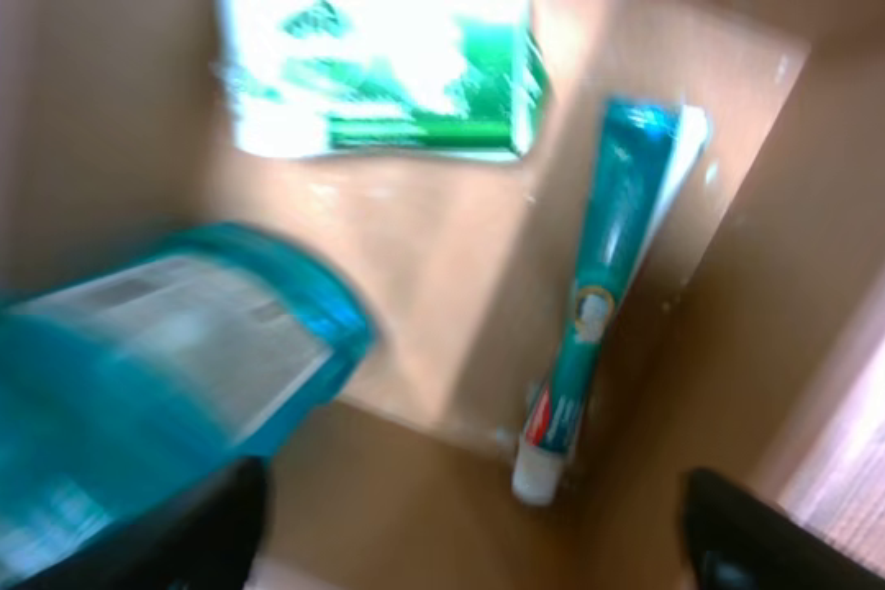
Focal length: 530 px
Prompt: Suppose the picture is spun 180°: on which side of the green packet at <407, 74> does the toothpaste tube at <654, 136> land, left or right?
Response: left

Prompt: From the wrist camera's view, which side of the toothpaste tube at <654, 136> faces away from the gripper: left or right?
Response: right

